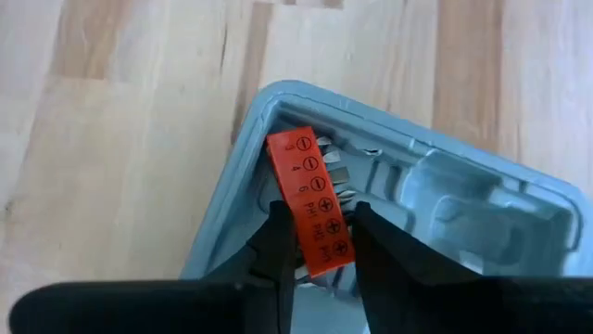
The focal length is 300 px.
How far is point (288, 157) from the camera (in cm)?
10.2
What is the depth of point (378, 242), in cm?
7.4
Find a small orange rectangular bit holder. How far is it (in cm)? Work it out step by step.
Pixel: (311, 200)
Edge pixels: (287, 131), (334, 268)
Apparent size = sqrt((334 - 287)^2 + (268 - 131)^2) = 145 px
Physical size: about 4.8 cm
Depth = focal length * physical size / apparent size = 300 * 4.8 / 145 = 9.9 cm
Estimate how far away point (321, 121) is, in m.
0.109
